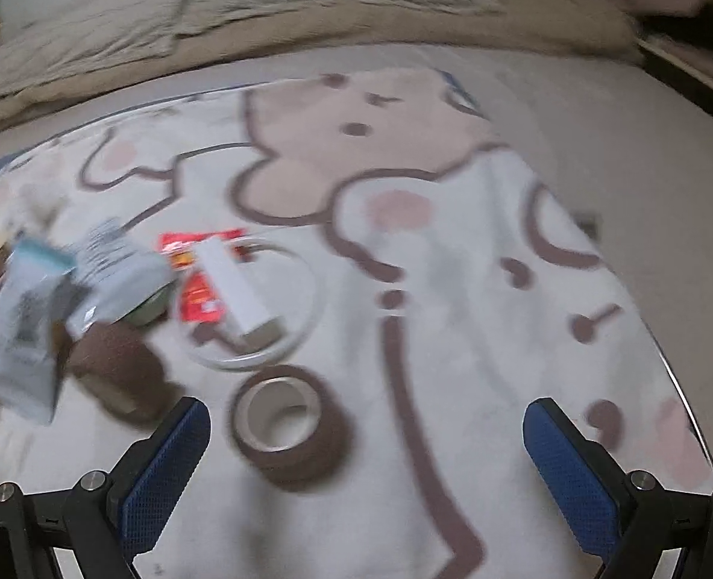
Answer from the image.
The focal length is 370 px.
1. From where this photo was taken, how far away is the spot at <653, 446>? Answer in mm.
113 millimetres
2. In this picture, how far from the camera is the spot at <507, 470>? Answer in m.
0.126 metres
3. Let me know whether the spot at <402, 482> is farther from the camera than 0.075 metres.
Yes
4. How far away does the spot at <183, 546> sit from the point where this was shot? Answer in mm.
110 millimetres
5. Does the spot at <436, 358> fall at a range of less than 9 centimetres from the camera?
No
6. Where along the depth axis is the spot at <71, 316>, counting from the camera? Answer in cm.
15.4 centimetres
